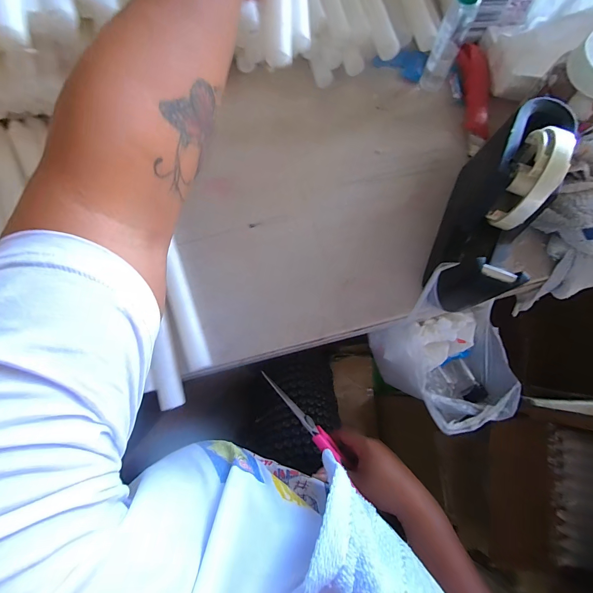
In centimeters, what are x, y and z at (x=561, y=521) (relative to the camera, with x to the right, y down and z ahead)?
(48.2, 40.8, 58.9)

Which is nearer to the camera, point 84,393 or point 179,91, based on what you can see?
point 84,393

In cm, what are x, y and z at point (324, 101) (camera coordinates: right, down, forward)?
(3.5, -24.8, 41.3)

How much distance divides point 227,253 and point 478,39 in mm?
414

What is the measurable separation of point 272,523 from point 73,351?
0.17 meters

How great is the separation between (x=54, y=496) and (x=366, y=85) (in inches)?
19.30

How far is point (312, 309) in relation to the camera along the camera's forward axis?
371mm

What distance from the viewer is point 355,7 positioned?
0.37m

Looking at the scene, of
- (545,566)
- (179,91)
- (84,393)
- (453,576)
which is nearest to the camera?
(84,393)

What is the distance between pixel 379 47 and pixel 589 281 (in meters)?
0.35

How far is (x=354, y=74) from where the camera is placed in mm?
403

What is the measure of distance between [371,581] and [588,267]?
1.197 feet

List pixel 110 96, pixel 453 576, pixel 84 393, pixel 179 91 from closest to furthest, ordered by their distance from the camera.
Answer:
pixel 84 393 < pixel 110 96 < pixel 179 91 < pixel 453 576

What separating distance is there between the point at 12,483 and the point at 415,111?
488mm

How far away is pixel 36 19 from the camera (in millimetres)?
278

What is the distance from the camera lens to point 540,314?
88.9 cm

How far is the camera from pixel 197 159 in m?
0.23

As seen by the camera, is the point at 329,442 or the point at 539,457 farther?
the point at 539,457

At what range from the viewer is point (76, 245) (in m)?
0.16

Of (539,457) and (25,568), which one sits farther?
(539,457)

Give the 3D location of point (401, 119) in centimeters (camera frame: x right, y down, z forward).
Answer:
(13.2, -22.1, 40.7)

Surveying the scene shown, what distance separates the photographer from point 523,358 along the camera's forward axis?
799 mm

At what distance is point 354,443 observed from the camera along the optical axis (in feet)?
1.33
